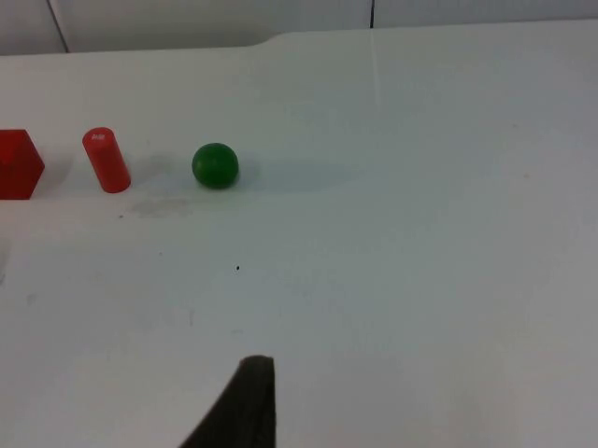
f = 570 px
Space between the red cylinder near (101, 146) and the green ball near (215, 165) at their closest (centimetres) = 6.4 centimetres
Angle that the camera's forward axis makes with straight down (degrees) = 42 degrees
